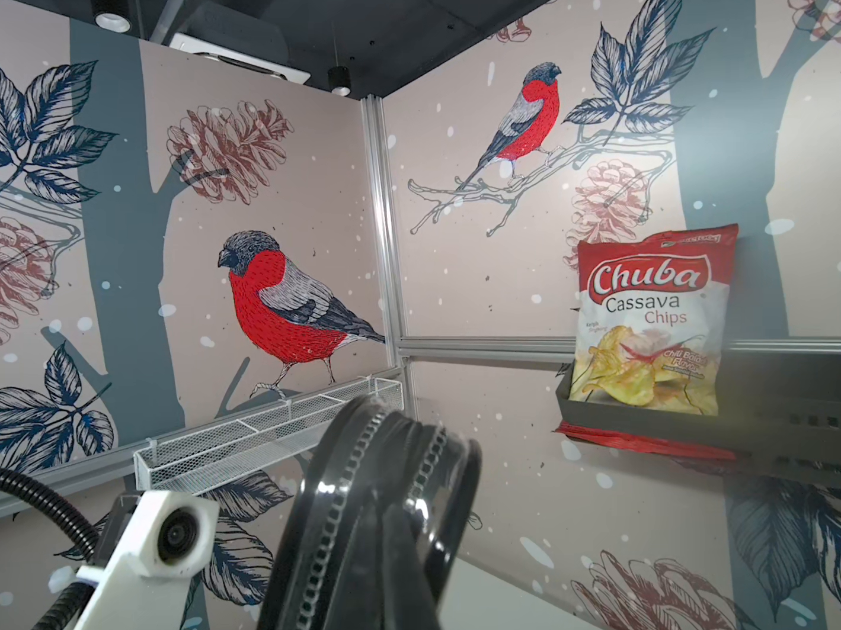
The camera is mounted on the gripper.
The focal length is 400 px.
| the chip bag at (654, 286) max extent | 22.1 cm |
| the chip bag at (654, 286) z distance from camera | 49.6 cm |
